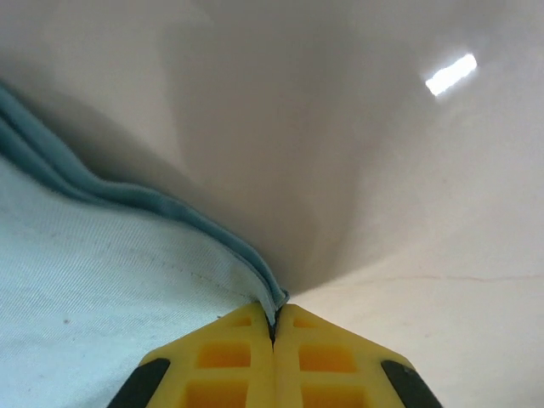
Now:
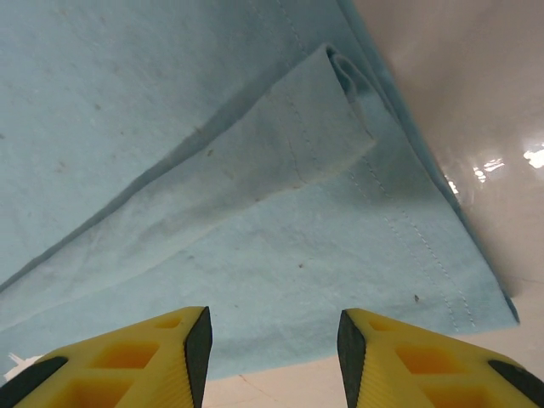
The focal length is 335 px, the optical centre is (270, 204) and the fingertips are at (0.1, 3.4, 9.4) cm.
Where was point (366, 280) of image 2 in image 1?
[151, 318]
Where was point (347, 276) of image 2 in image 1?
[127, 320]
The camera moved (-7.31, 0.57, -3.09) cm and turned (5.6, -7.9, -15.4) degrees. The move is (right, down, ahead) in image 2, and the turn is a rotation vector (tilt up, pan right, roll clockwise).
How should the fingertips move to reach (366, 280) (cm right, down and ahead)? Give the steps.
Same point in image 1: (151, 318)
Lens distortion: small
Corrected for the turn = (151, 318) rotated by (-5.6, 7.9, 15.4) degrees = (168, 320)
Disparity in x = 168 - 366 = -198 px
Pixels from centre = 168 - 270 = -102 px
Depth = (focal length * move right - pixels from centre * move ahead) / disparity = (335 * (-7.31) - (-102) * (-3.09)) / (-198) = (-2448.85 - 315.18) / (-198) = -2764.03 / (-198) = 14.0 cm
Right of the camera = (x - centre x) * depth / focal length = (366 - 270) * 14.0 / 335 = 4.0 cm
Down from the camera = (y - centre y) * depth / focal length = (280 - 204) * 14.0 / 335 = 3.2 cm
Offset = (right, down, depth) - fingertips = (4.0, 3.2, 14.0) - (0.1, 3.4, 9.4) = (3.9, -0.2, 4.6) cm
Between the fingers? no
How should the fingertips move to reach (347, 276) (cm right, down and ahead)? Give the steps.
Same point in image 1: (127, 320)
Lens distortion: small
Corrected for the turn = (127, 320) rotated by (-5.6, 7.9, 15.4) degrees = (146, 314)
Disparity in x = 146 - 347 = -201 px
Pixels from centre = 146 - 270 = -124 px
Depth = (focal length * move right - pixels from centre * move ahead) / disparity = (335 * (-7.31) - (-124) * (-3.09)) / (-201) = (-2448.85 - 383.16) / (-201) = -2832.01 / (-201) = 14.1 cm
Right of the camera = (x - centre x) * depth / focal length = (347 - 270) * 14.1 / 335 = 3.2 cm
Down from the camera = (y - centre y) * depth / focal length = (276 - 204) * 14.1 / 335 = 3.0 cm
Offset = (right, down, depth) - fingertips = (3.2, 3.0, 14.1) - (0.1, 3.4, 9.4) = (3.1, -0.4, 4.7) cm
Between the fingers? no
